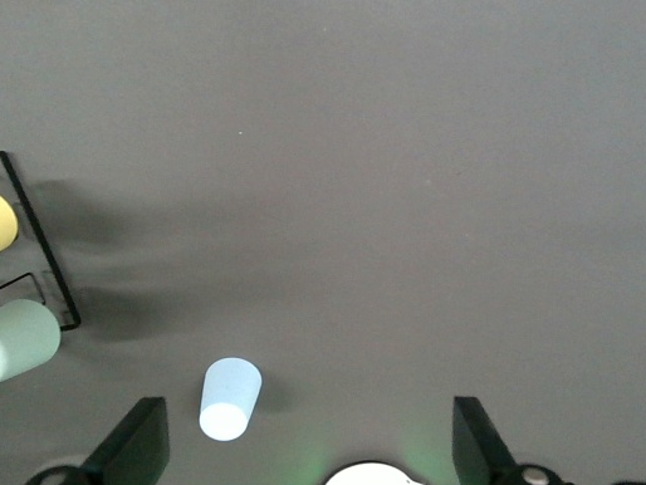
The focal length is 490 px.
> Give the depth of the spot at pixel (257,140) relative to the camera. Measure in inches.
21.5 in.
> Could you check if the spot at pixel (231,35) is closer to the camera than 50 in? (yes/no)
Yes.
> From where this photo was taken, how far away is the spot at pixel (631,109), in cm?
54.7 cm.
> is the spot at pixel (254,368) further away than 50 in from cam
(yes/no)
No.
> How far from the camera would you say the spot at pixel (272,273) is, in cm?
60.7 cm.
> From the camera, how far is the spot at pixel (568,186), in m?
0.579 m.
